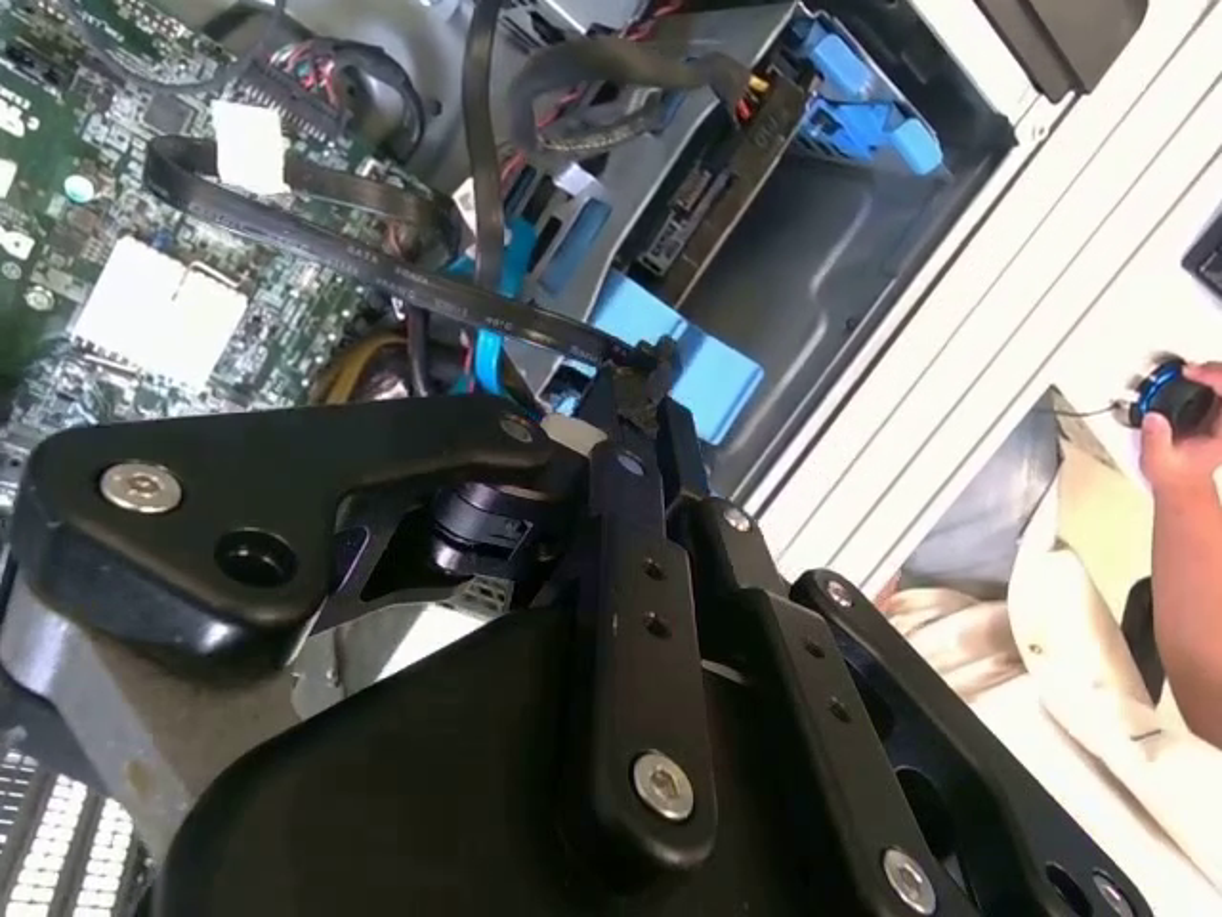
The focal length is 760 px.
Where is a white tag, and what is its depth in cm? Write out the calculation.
Location: (252, 144)
Endpoints: (217, 148), (286, 145)
Size in the image = √((286 − 217)² + (148 − 145)²) = 69 px
Actual size ≈ 1.4 cm
Distance from the camera = focal length × actual size / size in the image = 760 × 1.4 / 69 = 15.4 cm
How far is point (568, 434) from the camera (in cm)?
12.5
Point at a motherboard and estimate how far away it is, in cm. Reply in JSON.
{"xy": [142, 310], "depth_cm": 26.5}
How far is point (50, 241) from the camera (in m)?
0.252
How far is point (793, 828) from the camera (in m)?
0.073
